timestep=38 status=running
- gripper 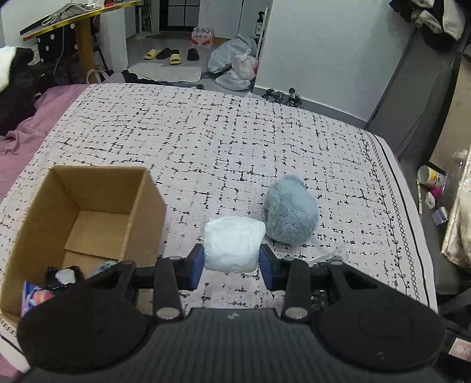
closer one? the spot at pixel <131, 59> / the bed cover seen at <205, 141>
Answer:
The bed cover seen at <205, 141> is closer to the camera.
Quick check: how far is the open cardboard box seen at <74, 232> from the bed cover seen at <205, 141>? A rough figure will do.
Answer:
Best guess: 11 inches.
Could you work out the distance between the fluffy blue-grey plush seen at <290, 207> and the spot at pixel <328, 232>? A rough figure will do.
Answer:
Best guess: 4 inches.
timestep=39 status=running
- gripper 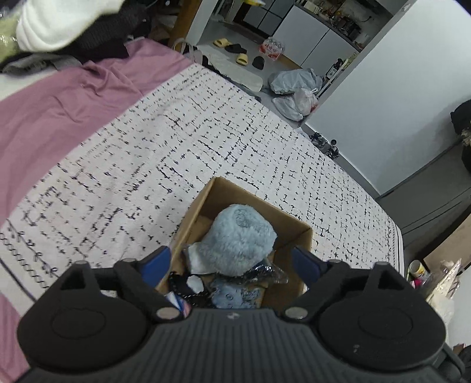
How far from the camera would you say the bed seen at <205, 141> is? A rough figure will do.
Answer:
The camera is 17 inches from the bed seen at <205, 141>.
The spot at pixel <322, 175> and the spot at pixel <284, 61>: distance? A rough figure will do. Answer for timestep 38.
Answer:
approx 45 inches
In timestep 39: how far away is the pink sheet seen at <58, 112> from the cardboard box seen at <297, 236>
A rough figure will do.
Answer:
They're about 19 inches apart.
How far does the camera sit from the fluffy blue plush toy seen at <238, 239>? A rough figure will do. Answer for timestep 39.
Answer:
Its depth is about 9 inches.
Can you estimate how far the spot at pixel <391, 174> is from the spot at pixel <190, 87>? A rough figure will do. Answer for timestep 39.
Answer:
Straight line: 64 inches.
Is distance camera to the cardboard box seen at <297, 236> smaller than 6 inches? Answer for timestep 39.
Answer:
No
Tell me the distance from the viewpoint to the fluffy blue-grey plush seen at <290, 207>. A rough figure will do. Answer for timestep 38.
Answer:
I'd estimate 10 inches.
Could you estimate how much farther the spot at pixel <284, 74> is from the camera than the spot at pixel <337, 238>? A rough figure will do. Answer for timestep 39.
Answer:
By about 41 inches.
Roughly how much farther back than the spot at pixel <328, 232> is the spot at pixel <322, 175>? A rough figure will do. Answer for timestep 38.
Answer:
That's about 3 inches.
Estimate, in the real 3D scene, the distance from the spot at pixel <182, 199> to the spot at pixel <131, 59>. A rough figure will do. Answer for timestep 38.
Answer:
That's roughly 81 inches.
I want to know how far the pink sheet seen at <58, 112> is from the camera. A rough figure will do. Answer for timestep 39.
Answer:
Its depth is about 12 inches.
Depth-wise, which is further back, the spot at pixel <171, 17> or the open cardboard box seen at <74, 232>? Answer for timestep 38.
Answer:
I think the spot at pixel <171, 17>.
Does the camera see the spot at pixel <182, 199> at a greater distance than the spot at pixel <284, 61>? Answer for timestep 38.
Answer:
No
